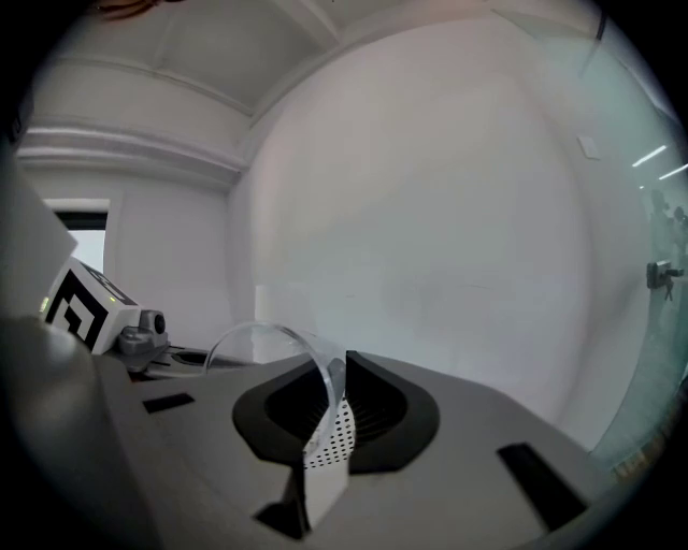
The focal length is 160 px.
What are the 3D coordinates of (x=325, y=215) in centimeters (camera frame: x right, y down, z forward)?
(-8.6, -25.2, 69.0)

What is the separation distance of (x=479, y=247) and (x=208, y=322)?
1.889m

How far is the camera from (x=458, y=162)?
0.403 metres

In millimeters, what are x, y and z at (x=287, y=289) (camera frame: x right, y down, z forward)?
(-114, 34, 314)

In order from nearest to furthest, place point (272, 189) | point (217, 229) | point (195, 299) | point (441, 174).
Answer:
point (441, 174), point (272, 189), point (195, 299), point (217, 229)

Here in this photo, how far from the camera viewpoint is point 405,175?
49.9 centimetres

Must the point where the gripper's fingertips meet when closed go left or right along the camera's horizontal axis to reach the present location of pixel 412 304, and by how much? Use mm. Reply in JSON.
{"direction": "right", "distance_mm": 234}

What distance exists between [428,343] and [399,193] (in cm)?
52.2

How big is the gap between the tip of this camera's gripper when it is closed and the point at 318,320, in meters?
0.665

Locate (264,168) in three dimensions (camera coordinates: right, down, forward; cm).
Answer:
(-55.0, -72.3, 94.6)

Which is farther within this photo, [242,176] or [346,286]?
[242,176]

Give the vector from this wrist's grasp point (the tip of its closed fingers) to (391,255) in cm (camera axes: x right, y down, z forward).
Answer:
(17.0, -11.3, 44.2)

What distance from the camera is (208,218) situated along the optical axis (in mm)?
1224

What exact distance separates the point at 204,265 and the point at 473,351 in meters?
1.879

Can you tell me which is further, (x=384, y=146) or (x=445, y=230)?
(x=384, y=146)

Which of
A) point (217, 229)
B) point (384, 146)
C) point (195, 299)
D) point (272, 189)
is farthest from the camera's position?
point (217, 229)

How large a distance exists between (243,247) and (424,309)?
1.242 meters

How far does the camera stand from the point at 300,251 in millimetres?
782

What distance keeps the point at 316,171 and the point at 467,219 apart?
0.671 metres

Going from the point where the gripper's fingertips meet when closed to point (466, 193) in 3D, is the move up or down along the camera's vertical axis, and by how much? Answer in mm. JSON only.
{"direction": "up", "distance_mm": 296}

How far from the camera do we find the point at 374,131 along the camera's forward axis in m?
0.539

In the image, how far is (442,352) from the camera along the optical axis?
0.465m

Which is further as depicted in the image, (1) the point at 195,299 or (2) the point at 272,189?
(1) the point at 195,299

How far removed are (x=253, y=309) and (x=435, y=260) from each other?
1179mm

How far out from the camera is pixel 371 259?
58.8 centimetres

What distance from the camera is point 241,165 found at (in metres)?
1.073

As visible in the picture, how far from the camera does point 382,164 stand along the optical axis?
1.768ft
